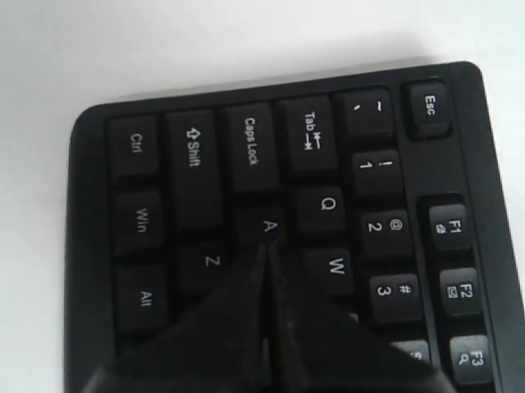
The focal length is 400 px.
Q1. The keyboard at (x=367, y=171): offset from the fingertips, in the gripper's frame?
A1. right by 3.2 cm; up by 3.2 cm; forward by 1.9 cm

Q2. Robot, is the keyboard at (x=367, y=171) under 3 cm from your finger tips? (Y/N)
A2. N

